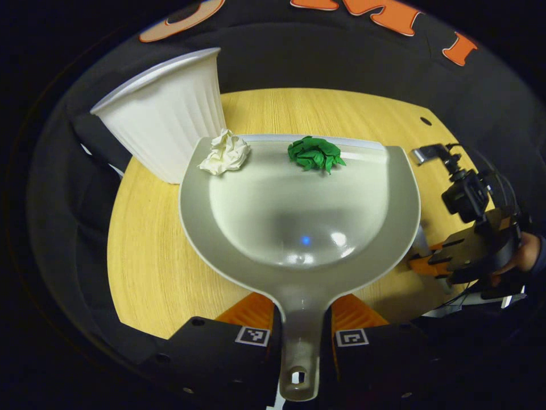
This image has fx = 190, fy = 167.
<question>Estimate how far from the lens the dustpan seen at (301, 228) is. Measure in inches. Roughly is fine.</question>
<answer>6 inches.</answer>
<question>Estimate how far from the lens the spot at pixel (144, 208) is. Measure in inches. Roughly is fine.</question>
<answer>10 inches.</answer>
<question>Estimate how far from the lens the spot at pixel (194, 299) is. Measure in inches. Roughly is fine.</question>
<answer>8 inches.</answer>
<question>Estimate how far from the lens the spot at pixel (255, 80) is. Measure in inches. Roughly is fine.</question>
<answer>13 inches.</answer>
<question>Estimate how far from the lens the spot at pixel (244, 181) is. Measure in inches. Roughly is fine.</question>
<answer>6 inches.</answer>
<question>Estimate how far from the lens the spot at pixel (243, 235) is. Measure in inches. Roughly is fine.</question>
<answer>6 inches.</answer>
